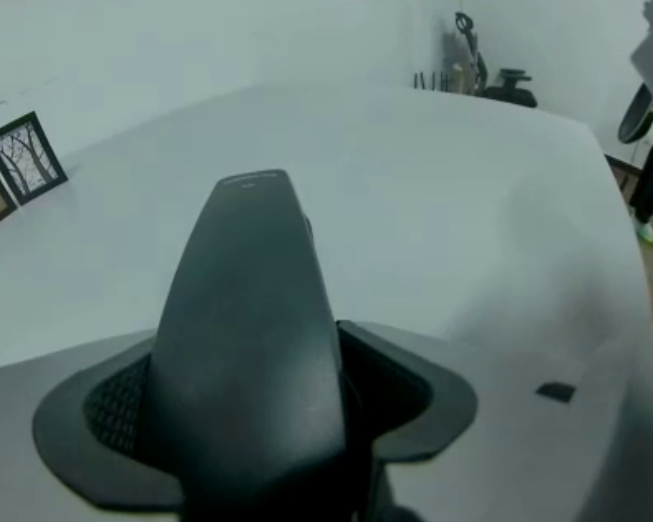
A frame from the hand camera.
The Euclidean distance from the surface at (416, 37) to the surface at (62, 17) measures 208.7 cm.
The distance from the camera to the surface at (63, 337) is 11.2 cm.
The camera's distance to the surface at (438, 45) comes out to 169.8 cm.
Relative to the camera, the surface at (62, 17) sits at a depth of 19.9 cm.
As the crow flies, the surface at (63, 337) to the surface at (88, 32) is 77.2 cm.
